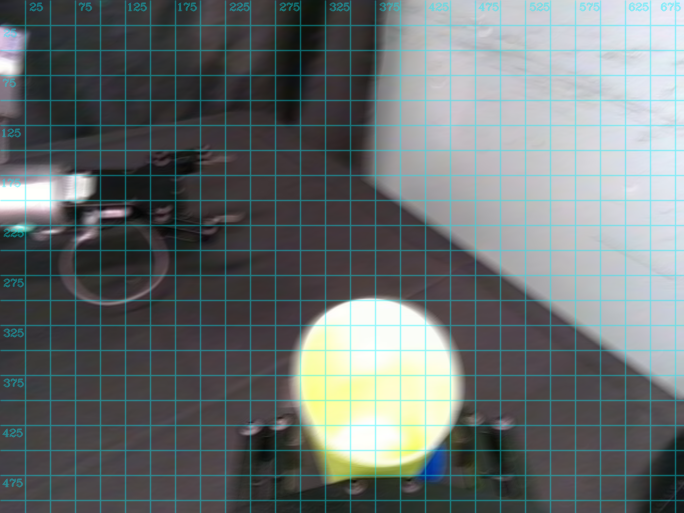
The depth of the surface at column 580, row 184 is 643 mm.
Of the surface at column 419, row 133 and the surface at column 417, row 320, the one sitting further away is the surface at column 419, row 133.
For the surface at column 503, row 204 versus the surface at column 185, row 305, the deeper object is the surface at column 503, row 204.
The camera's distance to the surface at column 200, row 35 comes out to 714 mm.
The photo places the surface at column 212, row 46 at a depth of 732 mm.
